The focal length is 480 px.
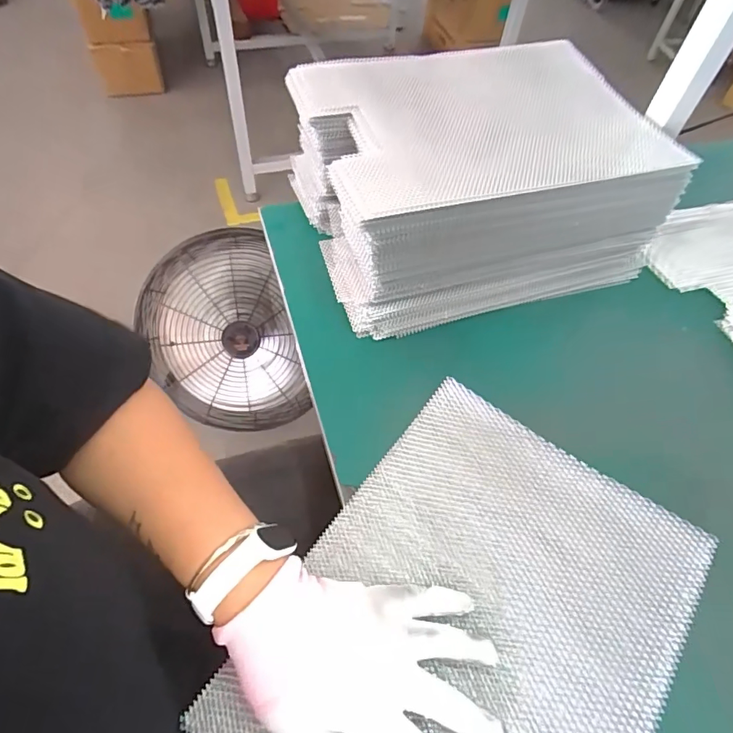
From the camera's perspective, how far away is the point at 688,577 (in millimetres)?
359

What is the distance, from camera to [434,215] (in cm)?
40.1

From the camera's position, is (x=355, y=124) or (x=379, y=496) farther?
(x=355, y=124)

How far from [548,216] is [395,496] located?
28.7cm

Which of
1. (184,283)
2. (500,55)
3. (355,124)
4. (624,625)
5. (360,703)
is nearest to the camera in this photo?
(360,703)

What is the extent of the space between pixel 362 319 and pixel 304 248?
0.16 m

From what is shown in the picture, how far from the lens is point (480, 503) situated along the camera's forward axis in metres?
0.39

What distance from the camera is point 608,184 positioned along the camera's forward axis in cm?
42.7

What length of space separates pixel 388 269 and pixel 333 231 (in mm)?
163

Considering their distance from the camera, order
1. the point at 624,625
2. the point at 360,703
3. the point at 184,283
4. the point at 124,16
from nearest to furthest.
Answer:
the point at 360,703
the point at 624,625
the point at 184,283
the point at 124,16

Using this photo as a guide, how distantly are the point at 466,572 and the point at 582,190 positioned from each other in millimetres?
340

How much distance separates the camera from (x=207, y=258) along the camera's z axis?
103.2cm

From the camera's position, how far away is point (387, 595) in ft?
1.08

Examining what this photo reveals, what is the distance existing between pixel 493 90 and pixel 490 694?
575 millimetres

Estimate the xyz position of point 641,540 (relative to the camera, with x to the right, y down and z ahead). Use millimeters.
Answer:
(217, 137, 375)

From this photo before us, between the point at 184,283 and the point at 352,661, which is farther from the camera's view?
the point at 184,283

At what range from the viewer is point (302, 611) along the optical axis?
0.987 ft

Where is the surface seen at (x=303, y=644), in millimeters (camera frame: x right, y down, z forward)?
(-39, 171, 294)

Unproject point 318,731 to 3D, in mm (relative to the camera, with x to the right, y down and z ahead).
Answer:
(-28, 216, 282)

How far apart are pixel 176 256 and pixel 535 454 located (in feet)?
2.94

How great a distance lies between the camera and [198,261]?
103.2 centimetres

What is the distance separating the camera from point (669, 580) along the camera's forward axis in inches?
14.13
